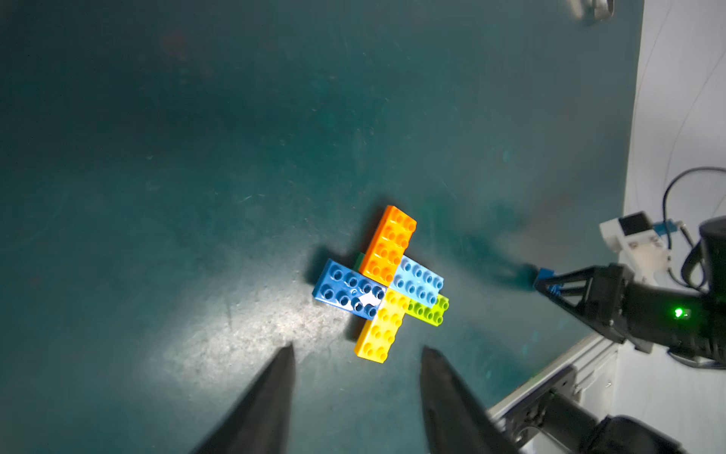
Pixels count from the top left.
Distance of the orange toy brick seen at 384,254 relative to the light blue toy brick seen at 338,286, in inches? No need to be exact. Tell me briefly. Looks like 2 inches.
